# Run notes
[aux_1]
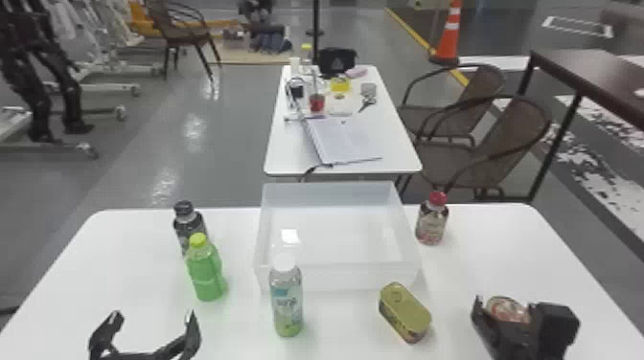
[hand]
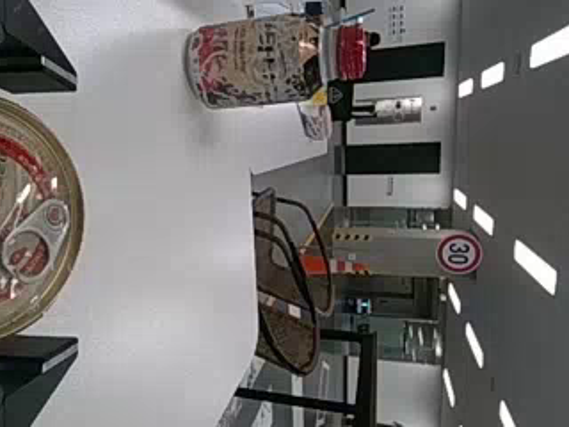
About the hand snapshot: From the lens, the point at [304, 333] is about 134.5 centimetres away.
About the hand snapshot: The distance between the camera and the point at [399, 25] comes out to 798.5 centimetres.
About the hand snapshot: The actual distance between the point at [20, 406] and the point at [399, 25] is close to 909.6 centimetres.
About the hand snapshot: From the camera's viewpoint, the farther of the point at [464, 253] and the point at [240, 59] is the point at [464, 253].
